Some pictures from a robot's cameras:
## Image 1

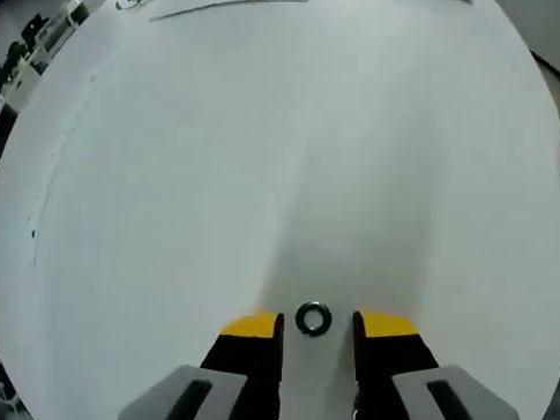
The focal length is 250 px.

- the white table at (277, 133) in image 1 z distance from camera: 0.16 metres
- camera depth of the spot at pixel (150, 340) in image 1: 0.13 metres
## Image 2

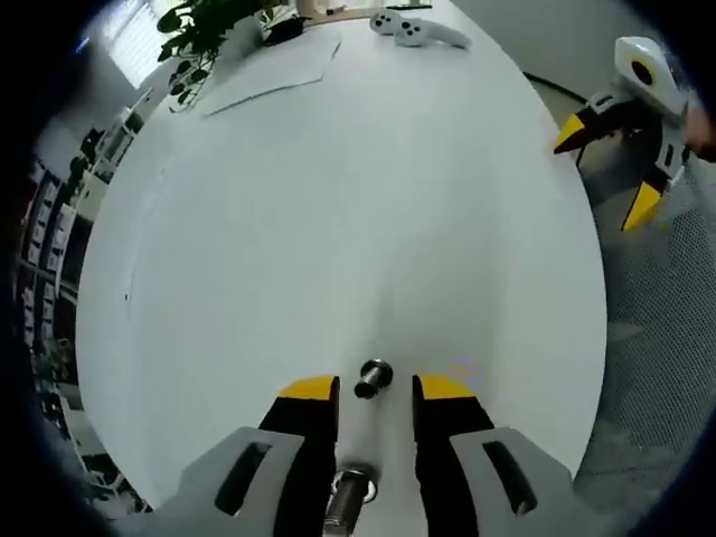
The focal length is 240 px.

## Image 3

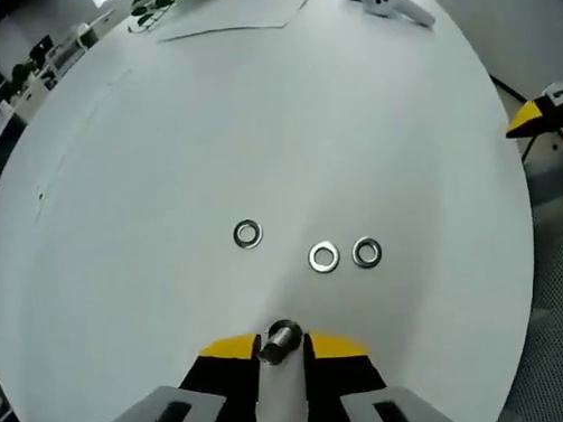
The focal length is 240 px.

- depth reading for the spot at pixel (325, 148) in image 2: 0.21 metres
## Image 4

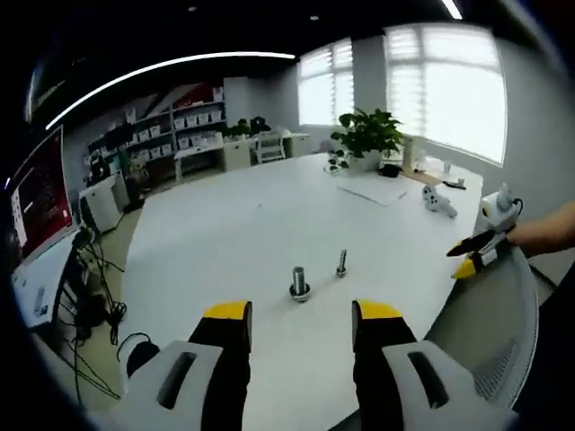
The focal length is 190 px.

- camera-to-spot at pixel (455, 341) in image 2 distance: 0.15 metres
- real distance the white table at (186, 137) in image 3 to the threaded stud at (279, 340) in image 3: 0.18 metres
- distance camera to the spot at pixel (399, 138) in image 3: 0.17 metres
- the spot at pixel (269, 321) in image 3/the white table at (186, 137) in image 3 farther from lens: the white table at (186, 137) in image 3
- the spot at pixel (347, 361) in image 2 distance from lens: 0.16 metres
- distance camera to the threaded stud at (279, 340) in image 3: 0.12 metres
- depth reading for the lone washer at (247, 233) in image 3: 0.16 metres
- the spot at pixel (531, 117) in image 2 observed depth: 0.20 metres
